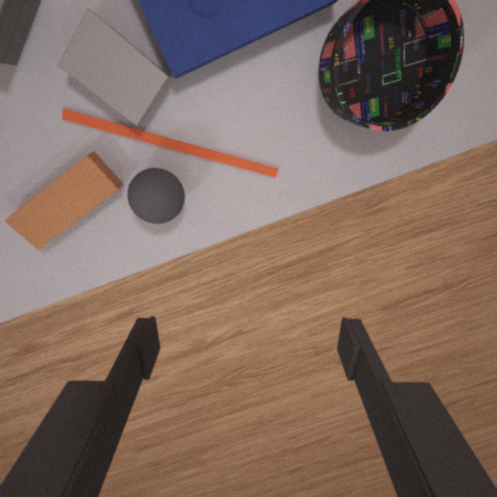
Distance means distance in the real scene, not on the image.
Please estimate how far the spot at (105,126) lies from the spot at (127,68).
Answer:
About 7.6 centimetres.
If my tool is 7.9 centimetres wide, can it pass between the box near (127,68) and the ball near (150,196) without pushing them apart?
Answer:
No.
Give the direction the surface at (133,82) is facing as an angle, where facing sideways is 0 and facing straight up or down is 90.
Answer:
About 90°.
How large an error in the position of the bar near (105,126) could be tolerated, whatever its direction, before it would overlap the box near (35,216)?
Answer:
About 2.7 centimetres.
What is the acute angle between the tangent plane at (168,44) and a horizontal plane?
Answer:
About 0°.
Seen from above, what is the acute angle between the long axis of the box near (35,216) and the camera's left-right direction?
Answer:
About 34°.
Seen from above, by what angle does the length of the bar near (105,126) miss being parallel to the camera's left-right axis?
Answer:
About 16°.
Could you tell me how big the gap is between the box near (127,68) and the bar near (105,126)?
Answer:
About 0.8 centimetres.
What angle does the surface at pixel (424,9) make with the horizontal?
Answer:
About 88°.
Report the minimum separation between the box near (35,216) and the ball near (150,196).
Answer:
About 1.4 centimetres.
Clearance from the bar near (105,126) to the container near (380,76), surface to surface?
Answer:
About 9.3 centimetres.
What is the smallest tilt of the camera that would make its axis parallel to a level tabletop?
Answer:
About 63°.
